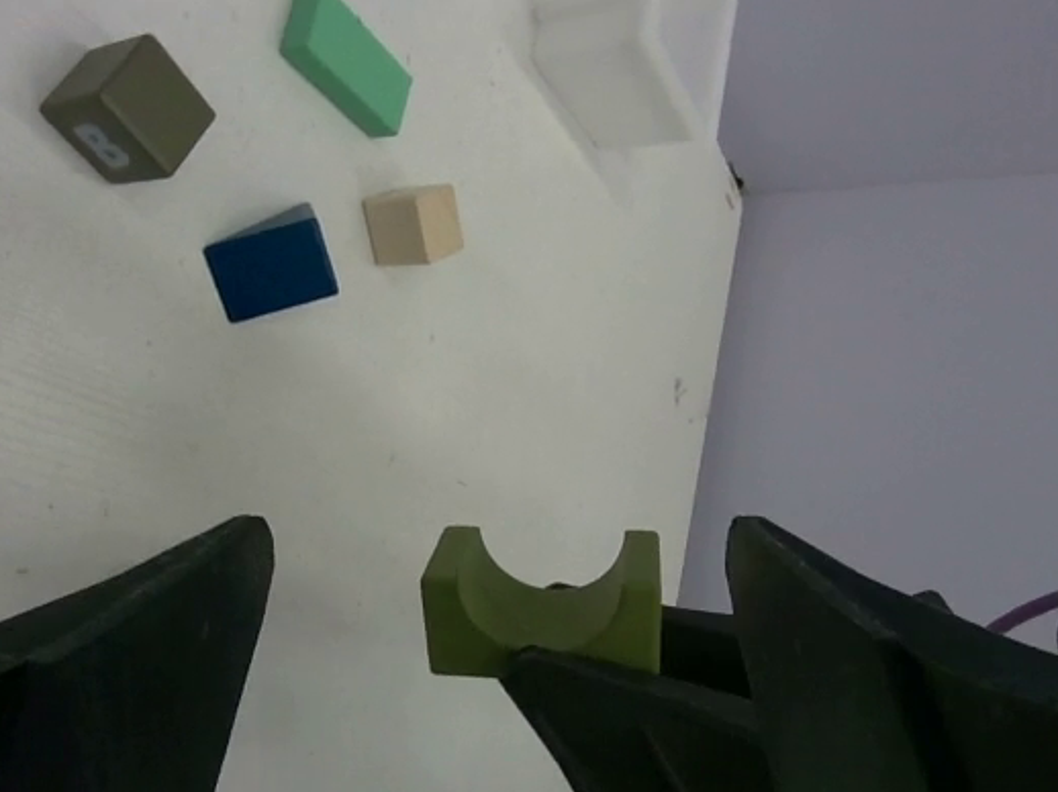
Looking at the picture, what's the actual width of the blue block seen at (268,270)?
41 millimetres or so.
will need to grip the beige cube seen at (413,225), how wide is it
About 40 millimetres across.
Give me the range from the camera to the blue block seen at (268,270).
287 millimetres or so.
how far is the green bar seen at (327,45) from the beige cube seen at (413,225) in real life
I get 75 millimetres.
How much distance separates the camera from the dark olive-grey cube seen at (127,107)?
It's about 220 millimetres away.
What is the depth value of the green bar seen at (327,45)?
302 millimetres or so.
